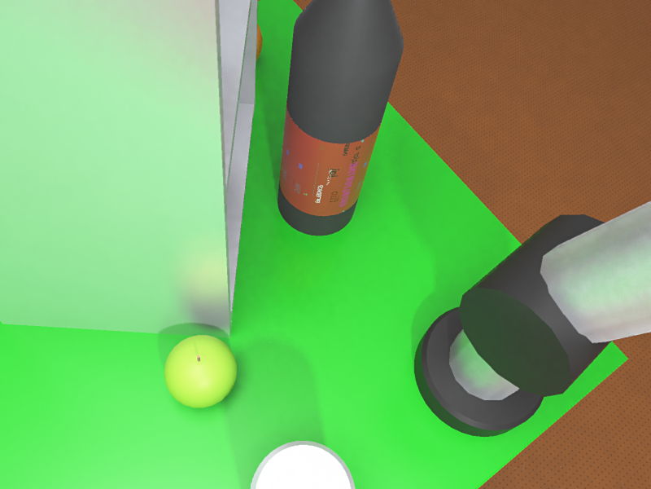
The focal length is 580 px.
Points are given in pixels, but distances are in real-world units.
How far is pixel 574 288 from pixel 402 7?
1.889 metres

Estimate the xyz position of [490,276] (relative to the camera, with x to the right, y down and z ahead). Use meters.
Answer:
(0.116, 0.023, 0.408)

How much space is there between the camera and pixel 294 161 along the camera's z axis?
54.4cm

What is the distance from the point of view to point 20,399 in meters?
0.511

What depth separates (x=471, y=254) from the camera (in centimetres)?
64.7

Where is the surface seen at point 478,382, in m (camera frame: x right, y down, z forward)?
(0.133, 0.120, 0.504)

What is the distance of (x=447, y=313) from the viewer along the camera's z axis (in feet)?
1.866

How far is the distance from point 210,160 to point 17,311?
0.993ft

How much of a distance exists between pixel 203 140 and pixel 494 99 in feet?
5.631

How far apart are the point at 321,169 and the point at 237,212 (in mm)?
131

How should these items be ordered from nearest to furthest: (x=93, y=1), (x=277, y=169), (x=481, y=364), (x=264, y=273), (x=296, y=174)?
(x=93, y=1) → (x=481, y=364) → (x=296, y=174) → (x=264, y=273) → (x=277, y=169)

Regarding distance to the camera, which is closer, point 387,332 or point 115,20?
point 115,20

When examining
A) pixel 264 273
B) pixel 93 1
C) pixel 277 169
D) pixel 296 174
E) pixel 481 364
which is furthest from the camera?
pixel 277 169

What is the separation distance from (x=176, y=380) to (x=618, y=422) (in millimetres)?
1240

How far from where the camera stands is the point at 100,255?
42.5cm

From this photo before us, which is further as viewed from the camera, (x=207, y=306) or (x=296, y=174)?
(x=296, y=174)

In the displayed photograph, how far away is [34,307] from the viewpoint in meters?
0.509

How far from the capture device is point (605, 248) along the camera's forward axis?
336 mm

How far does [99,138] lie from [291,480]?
25.8 cm

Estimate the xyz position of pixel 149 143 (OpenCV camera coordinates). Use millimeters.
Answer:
(-96, -55, 316)

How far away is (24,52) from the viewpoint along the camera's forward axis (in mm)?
263

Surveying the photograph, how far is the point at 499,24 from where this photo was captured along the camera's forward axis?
2056 mm

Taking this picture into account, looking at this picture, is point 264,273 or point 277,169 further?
point 277,169
